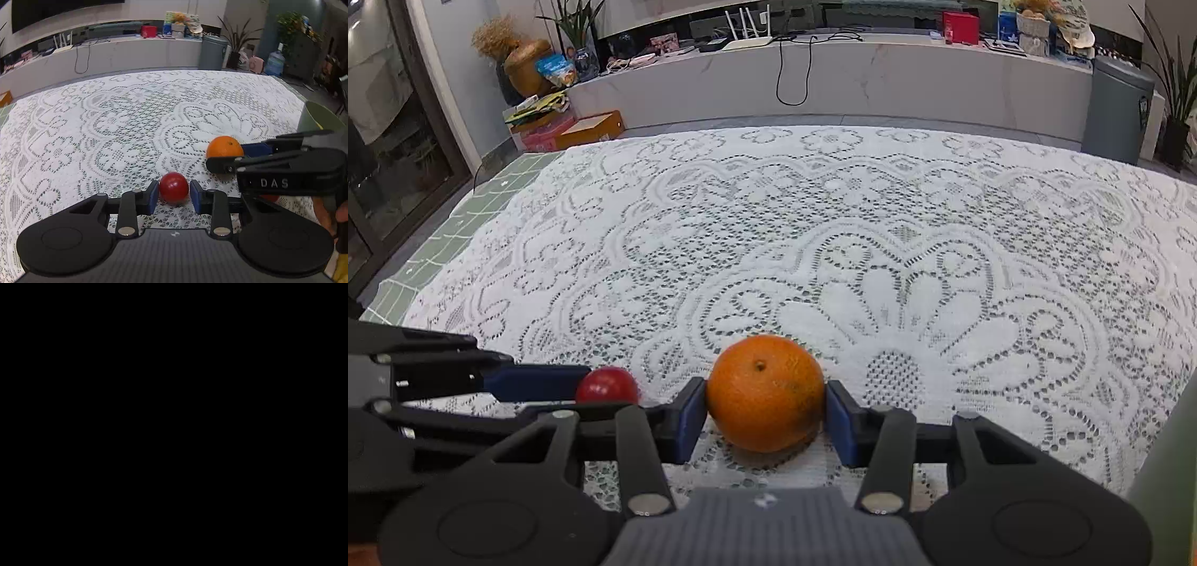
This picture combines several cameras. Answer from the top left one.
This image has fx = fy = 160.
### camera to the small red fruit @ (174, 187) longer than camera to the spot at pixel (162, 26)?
no

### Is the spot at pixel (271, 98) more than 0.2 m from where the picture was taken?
yes

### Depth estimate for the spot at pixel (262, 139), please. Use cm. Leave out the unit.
25.8

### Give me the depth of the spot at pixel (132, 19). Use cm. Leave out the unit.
125.7

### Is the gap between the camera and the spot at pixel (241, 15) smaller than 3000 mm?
yes

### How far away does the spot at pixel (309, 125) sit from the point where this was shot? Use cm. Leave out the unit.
18.9

